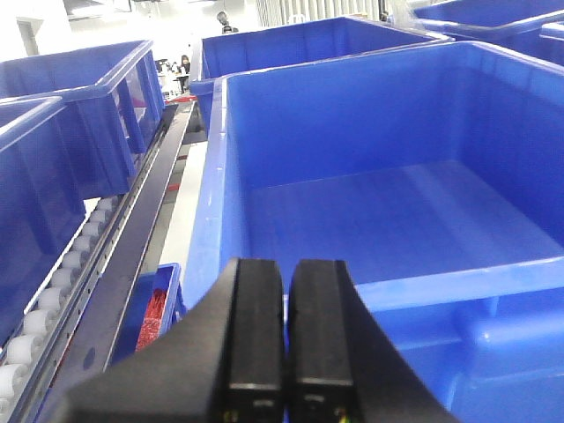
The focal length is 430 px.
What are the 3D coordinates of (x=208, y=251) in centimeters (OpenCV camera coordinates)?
(-3.1, 2.9, 21.0)

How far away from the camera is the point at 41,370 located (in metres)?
0.40

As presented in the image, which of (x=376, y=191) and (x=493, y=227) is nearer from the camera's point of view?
(x=493, y=227)

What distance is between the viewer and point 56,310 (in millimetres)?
462

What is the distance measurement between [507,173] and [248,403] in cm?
48.8

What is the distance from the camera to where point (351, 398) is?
73mm

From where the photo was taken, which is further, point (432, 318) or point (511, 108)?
point (511, 108)

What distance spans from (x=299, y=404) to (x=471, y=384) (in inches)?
5.61

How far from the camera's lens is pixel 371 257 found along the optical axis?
1.457 ft

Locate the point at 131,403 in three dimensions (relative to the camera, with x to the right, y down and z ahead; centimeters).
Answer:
(-1.9, 2.8, 5.9)

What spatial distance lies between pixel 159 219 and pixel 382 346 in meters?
0.52

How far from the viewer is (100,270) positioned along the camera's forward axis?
0.55 metres

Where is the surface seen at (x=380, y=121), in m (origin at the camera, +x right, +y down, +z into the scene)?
(0.142, -0.093, 0.572)

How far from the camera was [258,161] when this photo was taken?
23.12 inches

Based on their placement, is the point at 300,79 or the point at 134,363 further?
the point at 300,79

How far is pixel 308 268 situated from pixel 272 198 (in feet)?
1.54

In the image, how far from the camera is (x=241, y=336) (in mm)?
85

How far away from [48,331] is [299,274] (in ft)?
1.36

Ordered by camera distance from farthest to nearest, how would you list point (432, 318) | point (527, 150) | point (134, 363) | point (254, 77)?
1. point (254, 77)
2. point (527, 150)
3. point (432, 318)
4. point (134, 363)

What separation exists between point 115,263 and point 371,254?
278 mm

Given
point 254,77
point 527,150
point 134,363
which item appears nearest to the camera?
point 134,363

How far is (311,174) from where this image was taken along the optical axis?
599 mm

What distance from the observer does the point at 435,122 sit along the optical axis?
0.58 meters
